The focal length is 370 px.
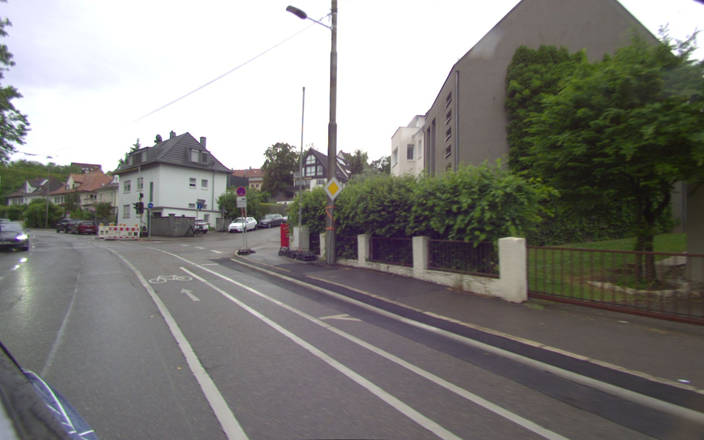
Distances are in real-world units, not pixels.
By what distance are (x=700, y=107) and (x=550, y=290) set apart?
4.56 meters

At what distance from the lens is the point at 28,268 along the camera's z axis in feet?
40.0

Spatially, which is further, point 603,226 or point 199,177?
point 199,177

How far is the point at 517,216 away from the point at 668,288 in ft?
15.3

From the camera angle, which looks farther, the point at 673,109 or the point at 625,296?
the point at 625,296

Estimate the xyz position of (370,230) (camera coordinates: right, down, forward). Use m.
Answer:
(0.74, 0.35, 11.15)

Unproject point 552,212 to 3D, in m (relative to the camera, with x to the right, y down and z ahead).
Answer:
(4.26, -0.12, 7.56)

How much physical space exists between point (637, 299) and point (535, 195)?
3301mm

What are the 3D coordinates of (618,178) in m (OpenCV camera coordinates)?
(6.88, -1.01, 9.27)

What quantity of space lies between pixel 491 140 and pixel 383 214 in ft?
29.6

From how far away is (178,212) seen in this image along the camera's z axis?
123ft

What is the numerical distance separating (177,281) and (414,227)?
20.2 ft

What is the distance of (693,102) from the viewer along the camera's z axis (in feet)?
23.4

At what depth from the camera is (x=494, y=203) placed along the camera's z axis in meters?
7.50

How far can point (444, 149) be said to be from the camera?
60.0ft

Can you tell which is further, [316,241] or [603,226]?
[603,226]

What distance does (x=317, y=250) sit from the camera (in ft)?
44.9

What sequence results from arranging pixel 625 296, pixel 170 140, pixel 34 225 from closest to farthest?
pixel 625 296, pixel 170 140, pixel 34 225

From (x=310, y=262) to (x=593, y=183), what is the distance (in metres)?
8.37

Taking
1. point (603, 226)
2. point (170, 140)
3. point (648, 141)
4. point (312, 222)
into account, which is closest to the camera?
point (648, 141)

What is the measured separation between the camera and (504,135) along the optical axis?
16.3 meters

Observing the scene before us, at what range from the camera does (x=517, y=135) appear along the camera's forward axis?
16.0 metres

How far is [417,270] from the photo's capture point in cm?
903
